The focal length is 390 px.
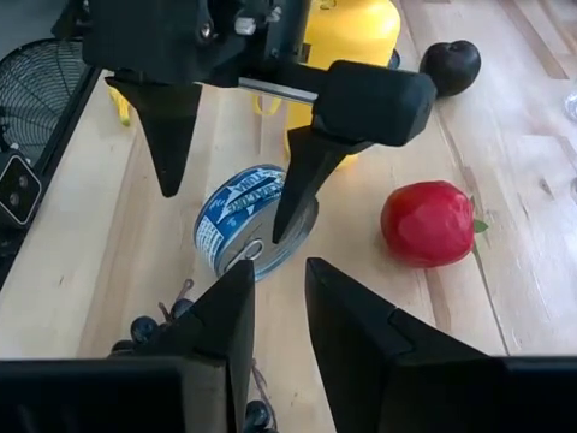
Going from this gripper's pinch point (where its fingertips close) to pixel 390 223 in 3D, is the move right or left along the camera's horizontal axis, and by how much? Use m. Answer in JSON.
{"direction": "right", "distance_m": 0.072}

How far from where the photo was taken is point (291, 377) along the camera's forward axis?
257 millimetres

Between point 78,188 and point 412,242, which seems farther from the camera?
point 78,188

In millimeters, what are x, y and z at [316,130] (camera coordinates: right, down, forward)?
(12, -38, 175)

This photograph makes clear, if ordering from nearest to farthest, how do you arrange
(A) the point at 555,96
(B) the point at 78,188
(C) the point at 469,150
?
(B) the point at 78,188 → (C) the point at 469,150 → (A) the point at 555,96

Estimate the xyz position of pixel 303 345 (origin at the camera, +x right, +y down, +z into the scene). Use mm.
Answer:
(10, 88, 270)

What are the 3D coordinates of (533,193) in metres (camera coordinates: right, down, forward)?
(0.217, -0.021, 0.370)

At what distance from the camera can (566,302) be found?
1.009 feet

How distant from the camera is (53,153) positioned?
350mm

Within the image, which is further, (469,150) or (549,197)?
(469,150)

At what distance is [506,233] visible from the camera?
340 millimetres

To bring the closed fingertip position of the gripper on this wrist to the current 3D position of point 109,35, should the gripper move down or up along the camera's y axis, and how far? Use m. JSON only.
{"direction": "up", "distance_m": 0.086}

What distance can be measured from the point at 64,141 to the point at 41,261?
0.134 metres

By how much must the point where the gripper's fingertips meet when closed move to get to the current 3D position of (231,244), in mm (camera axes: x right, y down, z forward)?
(-35, -1, 123)

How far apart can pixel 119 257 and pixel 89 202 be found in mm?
66

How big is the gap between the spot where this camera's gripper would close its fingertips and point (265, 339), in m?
0.174

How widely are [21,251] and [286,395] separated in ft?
0.754

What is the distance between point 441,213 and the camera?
0.272 m

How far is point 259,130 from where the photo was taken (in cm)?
39.1

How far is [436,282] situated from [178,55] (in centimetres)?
25.4

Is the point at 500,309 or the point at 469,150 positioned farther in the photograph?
the point at 469,150

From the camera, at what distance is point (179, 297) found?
279mm

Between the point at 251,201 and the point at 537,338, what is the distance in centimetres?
22.4

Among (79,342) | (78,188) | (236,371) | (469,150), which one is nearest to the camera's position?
(236,371)

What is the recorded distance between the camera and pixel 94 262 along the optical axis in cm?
29.0

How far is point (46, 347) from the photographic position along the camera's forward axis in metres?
0.250

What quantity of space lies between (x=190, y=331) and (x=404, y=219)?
0.234m
